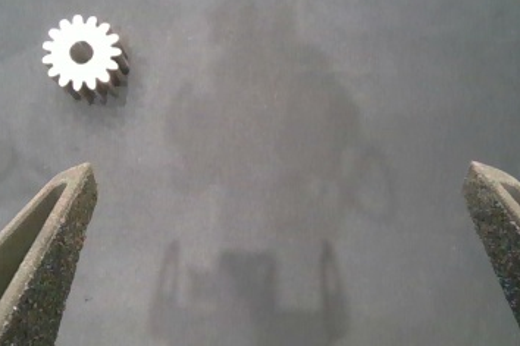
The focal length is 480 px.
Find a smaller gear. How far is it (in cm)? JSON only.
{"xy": [87, 59], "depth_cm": 31.9}
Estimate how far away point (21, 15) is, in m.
0.34
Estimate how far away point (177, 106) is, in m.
0.33
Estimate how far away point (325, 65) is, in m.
0.34
